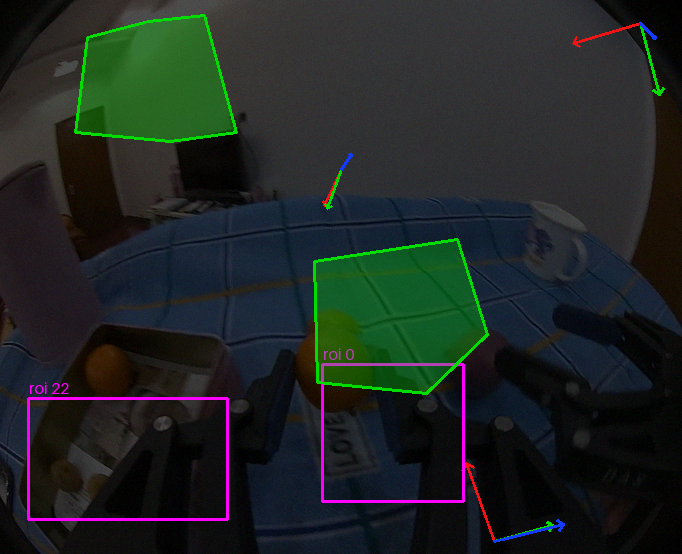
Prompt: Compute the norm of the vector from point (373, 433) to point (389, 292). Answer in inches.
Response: 6.0 in

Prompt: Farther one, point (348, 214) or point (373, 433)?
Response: Point (348, 214)

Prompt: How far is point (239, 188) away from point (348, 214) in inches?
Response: 59.3 in

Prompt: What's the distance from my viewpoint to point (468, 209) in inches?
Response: 14.0 in

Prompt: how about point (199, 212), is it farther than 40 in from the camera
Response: Yes

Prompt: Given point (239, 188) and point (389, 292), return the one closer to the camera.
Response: Point (389, 292)

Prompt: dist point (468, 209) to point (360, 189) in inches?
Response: 42.8 in

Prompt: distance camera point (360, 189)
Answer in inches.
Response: 53.2 in

